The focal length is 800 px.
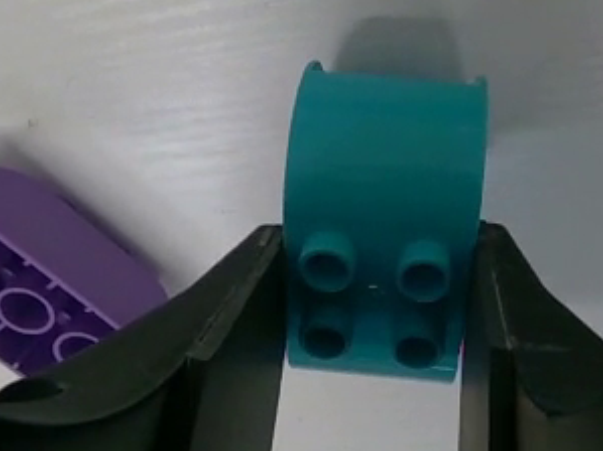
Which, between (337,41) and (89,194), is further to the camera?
(89,194)

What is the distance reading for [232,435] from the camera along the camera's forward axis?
4.01 inches

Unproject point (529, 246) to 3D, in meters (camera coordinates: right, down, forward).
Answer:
(0.051, 0.005, 0.174)

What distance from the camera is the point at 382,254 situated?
0.434ft

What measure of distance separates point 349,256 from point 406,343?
2.1 cm

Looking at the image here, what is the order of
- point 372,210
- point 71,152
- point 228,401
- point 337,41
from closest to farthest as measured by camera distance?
point 228,401
point 372,210
point 337,41
point 71,152

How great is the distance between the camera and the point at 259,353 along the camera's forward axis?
0.380 feet

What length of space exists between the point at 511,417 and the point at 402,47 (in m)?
0.120

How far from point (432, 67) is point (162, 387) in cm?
9.7

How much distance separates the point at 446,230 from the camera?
0.129 m

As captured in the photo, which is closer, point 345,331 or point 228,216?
point 345,331

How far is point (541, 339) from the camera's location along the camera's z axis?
0.090 metres

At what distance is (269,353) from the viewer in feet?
0.411

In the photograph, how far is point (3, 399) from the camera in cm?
7.6

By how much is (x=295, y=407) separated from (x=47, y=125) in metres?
0.097

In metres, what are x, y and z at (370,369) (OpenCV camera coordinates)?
(0.013, 0.026, 0.144)

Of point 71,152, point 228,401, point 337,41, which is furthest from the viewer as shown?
point 71,152

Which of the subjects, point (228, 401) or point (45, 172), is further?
point (45, 172)

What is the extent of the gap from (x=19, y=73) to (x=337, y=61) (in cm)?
6.7

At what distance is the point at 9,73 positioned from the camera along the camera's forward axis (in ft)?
0.554

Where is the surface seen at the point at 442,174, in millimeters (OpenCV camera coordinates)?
(23, -8, 127)

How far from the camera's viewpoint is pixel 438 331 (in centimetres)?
13.6

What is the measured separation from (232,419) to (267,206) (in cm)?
8.2
